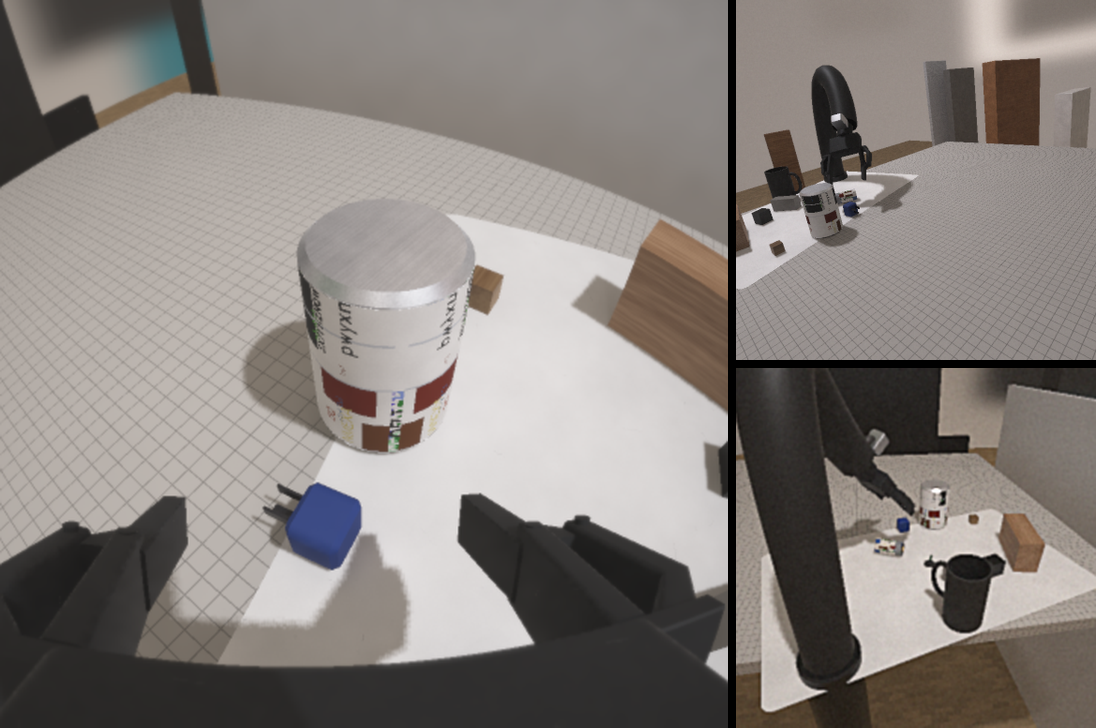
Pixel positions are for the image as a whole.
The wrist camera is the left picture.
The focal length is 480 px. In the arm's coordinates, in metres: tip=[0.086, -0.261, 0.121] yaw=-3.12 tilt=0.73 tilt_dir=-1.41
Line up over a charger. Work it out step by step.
Charger: pixel (320, 523)
Where the gripper would land, going straight down: (336, 585)
Error right in the image ≈ -0.005 m
Error up in the image ≈ 0.019 m
Image right, in the arm's axes = (cos(yaw), sin(yaw)) = (cos(-3.12), sin(-3.12)) = (-1.000, -0.022)
Image up, in the arm's axes = (-sin(yaw), cos(yaw)) = (0.022, -1.000)
Move = error right × image right + error up × image up = -0.005 × (-1.000, -0.022) + 0.019 × (0.022, -1.000) = (0.005, -0.019) m
Target = tip + move = (0.086, -0.261) + (0.005, -0.019) = (0.091, -0.280) m
Length of the move = √(0.005² + (-0.019)²) = 0.01965 m
Lined up before moving (within 0.02 m)? 0.01965 < 0.02, so yes
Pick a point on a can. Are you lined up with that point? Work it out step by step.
Can: pixel (384, 318)
Where the gripper would land, going straight down: (336, 585)
Error right in the image ≈ 0.025 m
Error up in the image ≈ 0.067 m
Image right, in the arm's axes = (cos(yaw), sin(yaw)) = (cos(-3.12), sin(-3.12)) = (-1.000, -0.022)
Image up, in the arm's axes = (-sin(yaw), cos(yaw)) = (0.022, -1.000)
Move = error right × image right + error up × image up = 0.025 × (-1.000, -0.022) + 0.067 × (0.022, -1.000) = (-0.024, -0.068) m
Target = tip + move = (0.086, -0.261) + (-0.024, -0.068) = (0.062, -0.329) m
Length of the move = √((-0.024)² + (-0.068)²) = 0.072 m
Lined up (within 0.02 m)? 0.072 ≥ 0.02, so no
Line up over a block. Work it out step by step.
Block: pixel (484, 288)
Where the gripper would land, going straight down: (336, 585)
Error right in the image ≈ 0.107 m
Error up in the image ≈ 0.170 m
Image right, in the arm's axes = (cos(yaw), sin(yaw)) = (cos(-3.12), sin(-3.12)) = (-1.000, -0.022)
Image up, in the arm's axes = (-sin(yaw), cos(yaw)) = (0.022, -1.000)
Move = error right × image right + error up × image up = 0.107 × (-1.000, -0.022) + 0.170 × (0.022, -1.000) = (-0.103, -0.172) m
Target = tip + move = (0.086, -0.261) + (-0.103, -0.172) = (-0.017, -0.433) m
Length of the move = √((-0.103)² + (-0.172)²) = 0.200 m
Lined up before moving (within 0.02 m)? 0.200 ≥ 0.02, so no
